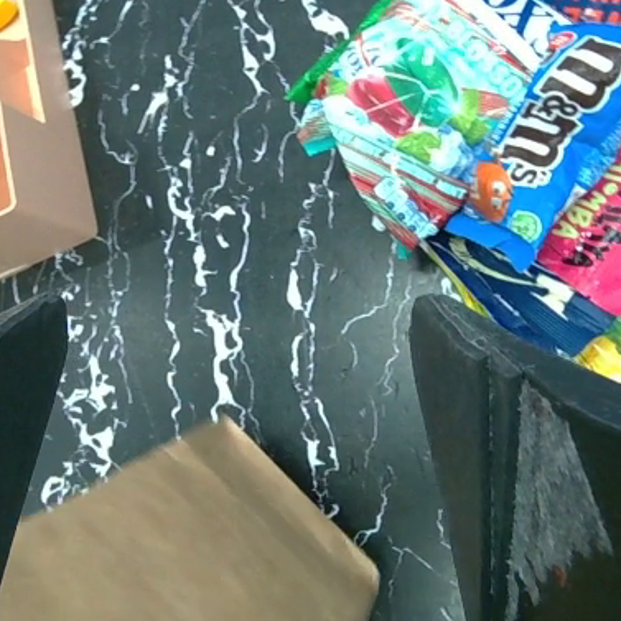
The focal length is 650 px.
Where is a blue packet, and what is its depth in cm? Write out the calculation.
Position in the image: (557, 144)
Opposite edges: (523, 105), (613, 160)
Apparent span = √((613 − 523)² + (160 − 105)²) = 105 px
Real span ≈ 4.8 cm
Distance from the camera = focal length × real span ÷ apparent span = 650 × 4.8 ÷ 105 = 29.7 cm
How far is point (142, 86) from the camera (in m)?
0.50
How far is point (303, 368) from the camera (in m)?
0.41
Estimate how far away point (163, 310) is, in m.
0.45
